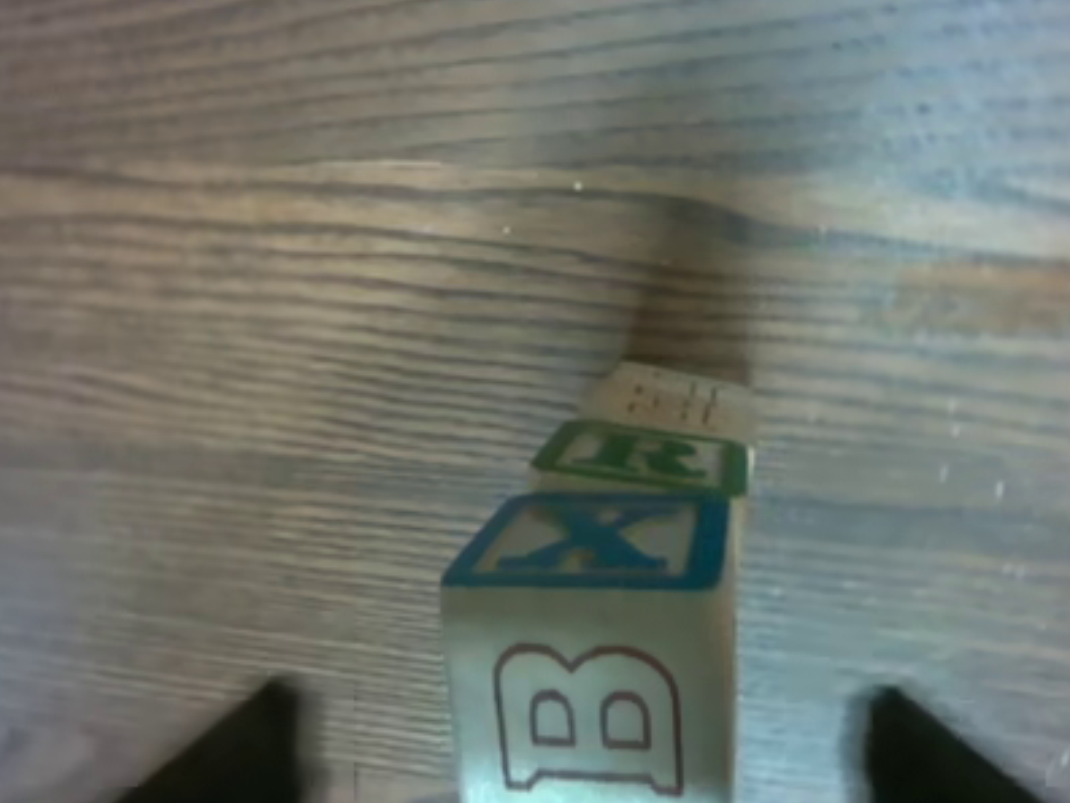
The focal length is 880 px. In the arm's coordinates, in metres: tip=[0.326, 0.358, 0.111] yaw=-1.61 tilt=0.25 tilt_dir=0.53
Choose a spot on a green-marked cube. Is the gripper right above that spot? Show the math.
Green-marked cube: at (649, 452)
Where the gripper would land: (603, 726)
Gap right in the picture ≈ 0.001 m
Gap up in the picture ≈ 0.019 m
Picture right, in the arm's axes = (cos(yaw), sin(yaw)) = (cos(-1.61), sin(-1.61)) = (-0.039, -0.999)
Picture up, in the arm's axes = (-sin(yaw), cos(yaw)) = (0.999, -0.039)
Move = gap right × picture right + gap up × picture up = 0.001 × (-0.039, -0.999) + 0.019 × (0.999, -0.039) = (0.019, -0.002) m
Target = tip + move = (0.326, 0.358) + (0.019, -0.002) = (0.345, 0.356) m
Length of the move = √(0.019² + (-0.002)²) = 0.019 m
Lined up (within 0.02 m)? 0.019 < 0.02, so yes
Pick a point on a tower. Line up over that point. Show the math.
Tower: at (590, 707)
Where the gripper would land: (603, 726)
Gap right in the picture ≈ 0.000 m
Gap up in the picture ≈ 0.006 m
Picture right, in the arm's axes = (cos(yaw), sin(yaw)) = (cos(-1.61), sin(-1.61)) = (-0.039, -0.999)
Picture up, in the arm's axes = (-sin(yaw), cos(yaw)) = (0.999, -0.039)
Move = gap right × picture right + gap up × picture up = 0.000 × (-0.039, -0.999) + 0.006 × (0.999, -0.039) = (0.006, 0.000) m
Target = tip + move = (0.326, 0.358) + (0.006, 0.000) = (0.332, 0.358) m
Length of the move = √(0.006² + 0.000²) = 0.006 m
Lined up before moving (within 0.02 m)? 0.006 < 0.02, so yes
